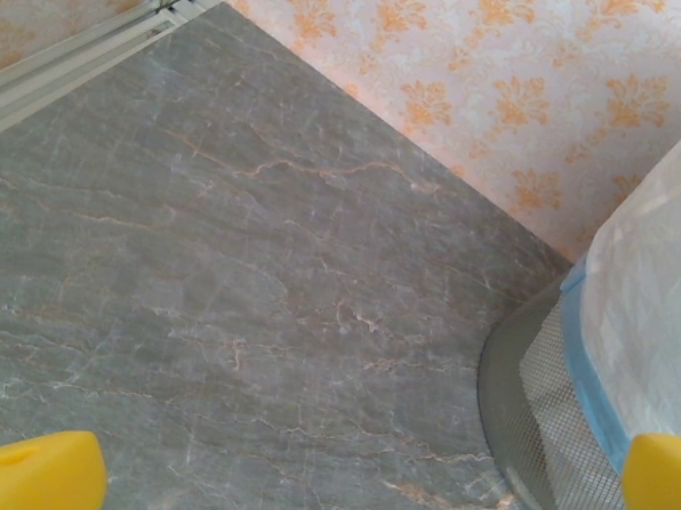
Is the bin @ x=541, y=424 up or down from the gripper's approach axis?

The gripper should go down.

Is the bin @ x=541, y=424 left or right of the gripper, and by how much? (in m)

Should be 0.123 m to the right.

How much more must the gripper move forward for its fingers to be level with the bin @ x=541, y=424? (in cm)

20.8 cm from the fingertips.

